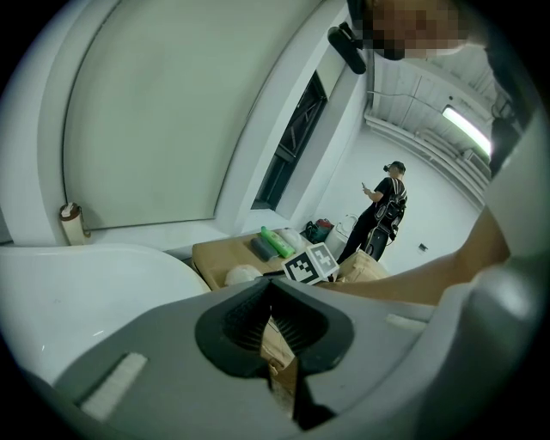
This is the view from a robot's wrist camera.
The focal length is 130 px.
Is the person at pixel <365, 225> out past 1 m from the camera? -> Yep
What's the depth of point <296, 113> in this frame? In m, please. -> 1.18 m
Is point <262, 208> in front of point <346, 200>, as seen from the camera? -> Yep
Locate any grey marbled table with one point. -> Can't see any grey marbled table
